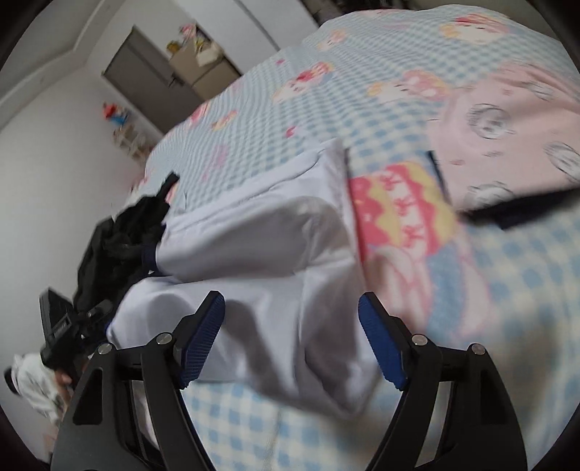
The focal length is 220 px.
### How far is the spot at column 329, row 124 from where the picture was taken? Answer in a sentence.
The range from the camera to the spot at column 329, row 124 is 31.8 centimetres.

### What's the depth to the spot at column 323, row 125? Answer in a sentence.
Judging by eye, the spot at column 323, row 125 is 32.5 centimetres from the camera.

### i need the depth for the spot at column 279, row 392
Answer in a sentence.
The distance between the camera and the spot at column 279, row 392 comes out to 10.8 centimetres.

